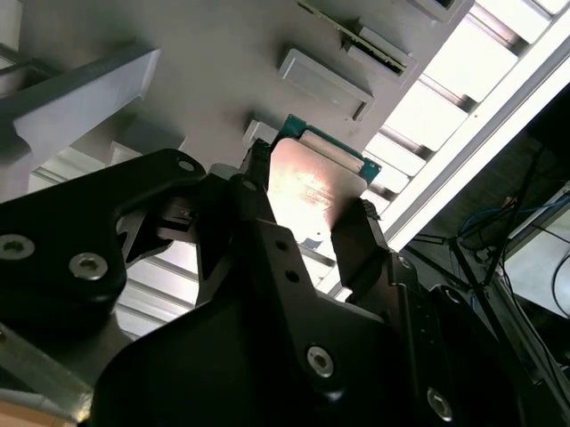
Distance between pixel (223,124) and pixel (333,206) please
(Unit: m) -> about 0.116 metres
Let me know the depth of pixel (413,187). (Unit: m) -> about 0.260 metres
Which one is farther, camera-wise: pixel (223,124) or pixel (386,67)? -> pixel (223,124)
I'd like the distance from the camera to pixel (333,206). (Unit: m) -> about 0.152 metres
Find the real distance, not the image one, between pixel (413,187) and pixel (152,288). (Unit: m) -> about 0.252 metres
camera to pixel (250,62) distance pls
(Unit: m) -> about 0.210 metres
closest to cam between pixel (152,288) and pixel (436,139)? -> pixel (436,139)
